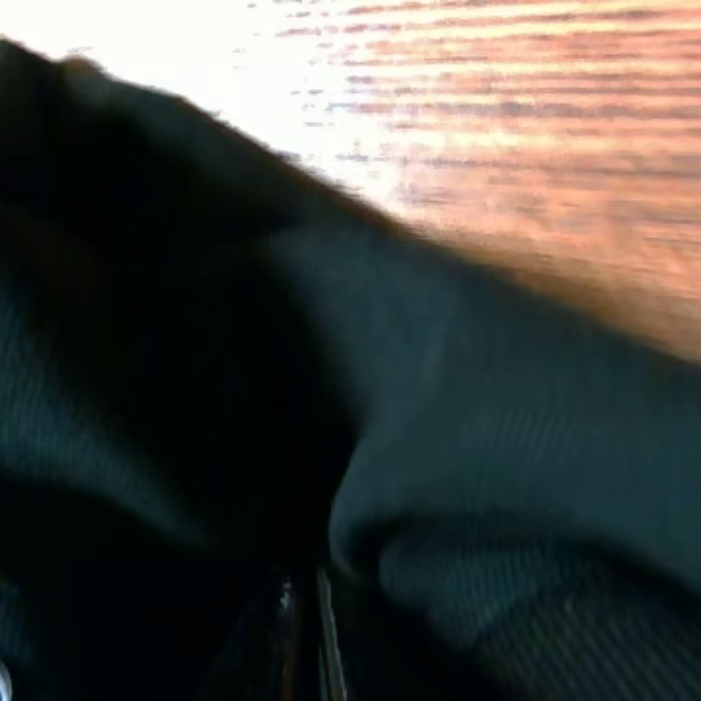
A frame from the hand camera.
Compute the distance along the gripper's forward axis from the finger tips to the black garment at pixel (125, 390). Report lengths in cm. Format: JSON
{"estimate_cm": 1}
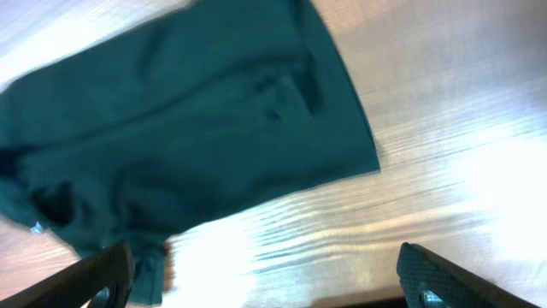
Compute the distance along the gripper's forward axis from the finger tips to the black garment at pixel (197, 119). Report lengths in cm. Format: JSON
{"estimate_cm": 26}
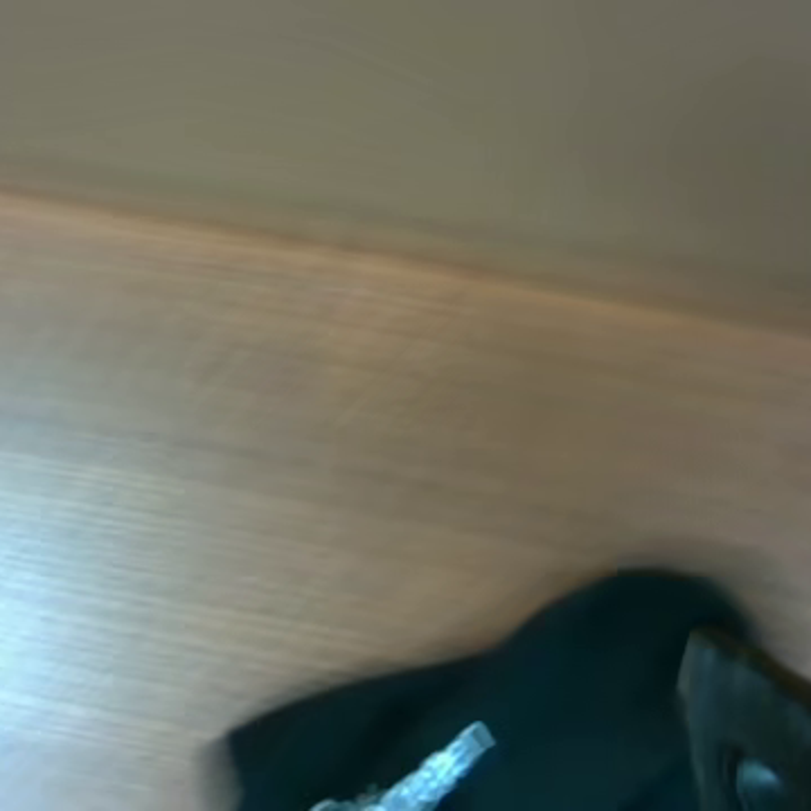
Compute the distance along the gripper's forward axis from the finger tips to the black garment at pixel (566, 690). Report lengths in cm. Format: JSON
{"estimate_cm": 8}
